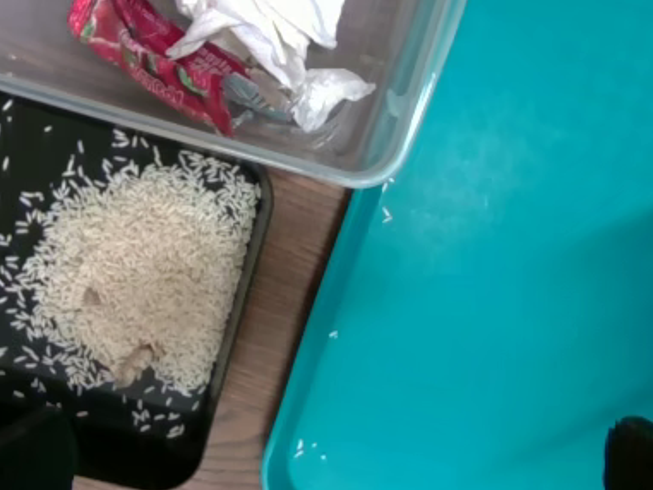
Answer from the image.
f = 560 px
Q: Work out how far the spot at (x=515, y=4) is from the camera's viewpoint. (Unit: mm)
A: 306
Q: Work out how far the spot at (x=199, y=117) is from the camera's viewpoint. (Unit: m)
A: 0.249
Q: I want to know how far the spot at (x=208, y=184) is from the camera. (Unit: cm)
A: 31.2
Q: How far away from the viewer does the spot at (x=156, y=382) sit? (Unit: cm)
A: 32.7
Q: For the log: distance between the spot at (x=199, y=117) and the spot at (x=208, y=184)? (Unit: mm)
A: 67
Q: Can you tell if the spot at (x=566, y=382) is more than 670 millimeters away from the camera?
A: no
